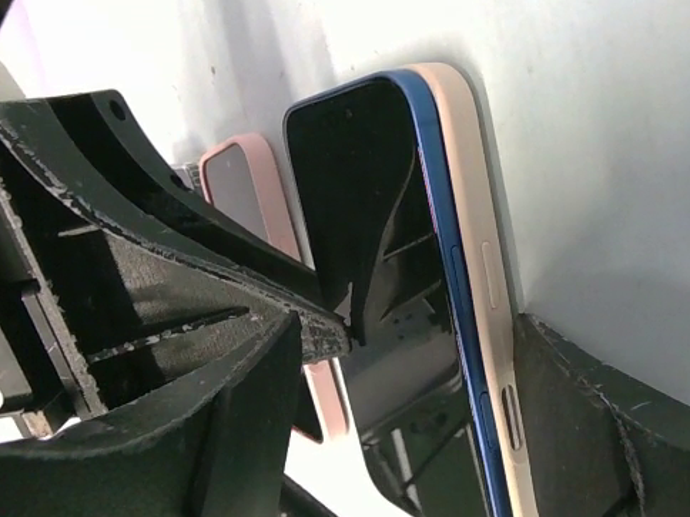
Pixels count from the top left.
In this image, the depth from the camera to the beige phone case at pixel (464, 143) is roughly 0.134 meters.
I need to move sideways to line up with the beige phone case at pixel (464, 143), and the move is 0.014 meters right.
